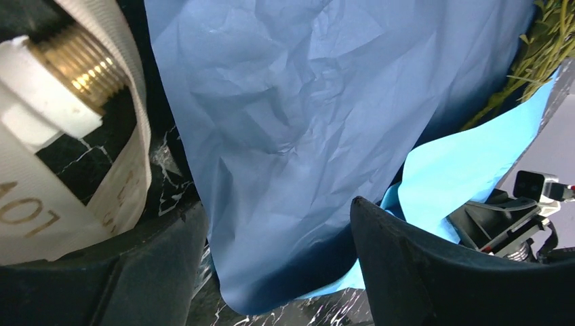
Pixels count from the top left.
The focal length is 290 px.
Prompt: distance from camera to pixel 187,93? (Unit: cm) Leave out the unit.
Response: 11

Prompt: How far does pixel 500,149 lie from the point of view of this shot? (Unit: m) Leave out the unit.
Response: 0.30

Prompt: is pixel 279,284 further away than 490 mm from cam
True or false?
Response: False

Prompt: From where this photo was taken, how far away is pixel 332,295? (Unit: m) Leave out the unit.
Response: 0.34

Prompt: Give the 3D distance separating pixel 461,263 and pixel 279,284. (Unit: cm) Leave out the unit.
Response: 17

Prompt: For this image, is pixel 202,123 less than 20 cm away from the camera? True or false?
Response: True

